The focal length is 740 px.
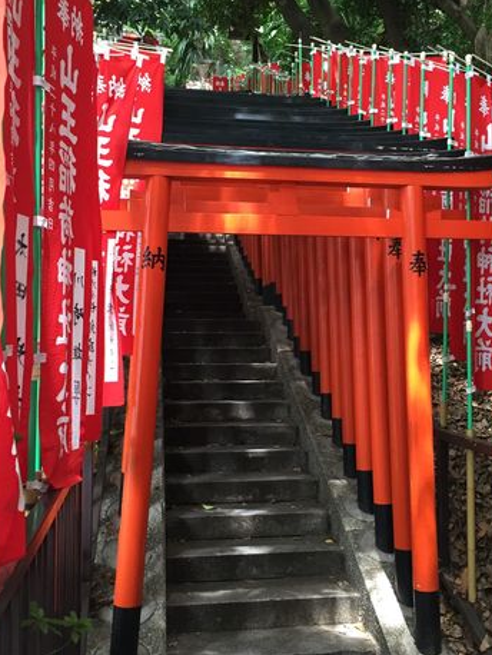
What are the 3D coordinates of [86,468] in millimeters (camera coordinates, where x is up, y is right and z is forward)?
(-868, -982, 4617)

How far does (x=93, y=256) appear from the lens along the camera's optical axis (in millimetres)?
3241

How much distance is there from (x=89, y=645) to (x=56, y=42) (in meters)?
3.40

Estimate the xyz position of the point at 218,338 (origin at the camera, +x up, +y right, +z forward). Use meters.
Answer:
(-0.12, -0.32, 8.46)

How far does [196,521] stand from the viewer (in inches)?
224

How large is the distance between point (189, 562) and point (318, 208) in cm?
268

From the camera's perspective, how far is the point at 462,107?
5.72 meters

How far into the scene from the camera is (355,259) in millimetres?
5408

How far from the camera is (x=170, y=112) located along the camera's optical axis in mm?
7362

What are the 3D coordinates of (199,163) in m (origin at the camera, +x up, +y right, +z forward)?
(0.98, -0.28, 4.41)

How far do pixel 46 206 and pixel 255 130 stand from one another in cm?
271

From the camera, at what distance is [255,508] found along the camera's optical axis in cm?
598

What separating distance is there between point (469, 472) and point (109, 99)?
385 centimetres

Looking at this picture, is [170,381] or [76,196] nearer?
[76,196]

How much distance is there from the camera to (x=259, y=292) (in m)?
9.62

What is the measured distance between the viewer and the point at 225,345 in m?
8.42

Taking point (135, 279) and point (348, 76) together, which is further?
point (348, 76)

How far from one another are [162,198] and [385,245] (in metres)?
1.55

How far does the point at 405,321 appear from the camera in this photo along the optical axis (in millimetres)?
4633

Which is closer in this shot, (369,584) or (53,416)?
(53,416)

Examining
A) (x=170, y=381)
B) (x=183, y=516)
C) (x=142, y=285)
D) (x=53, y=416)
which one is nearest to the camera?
(x=53, y=416)

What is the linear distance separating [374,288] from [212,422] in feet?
8.31

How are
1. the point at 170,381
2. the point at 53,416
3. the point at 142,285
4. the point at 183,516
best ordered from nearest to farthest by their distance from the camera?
the point at 53,416, the point at 142,285, the point at 183,516, the point at 170,381
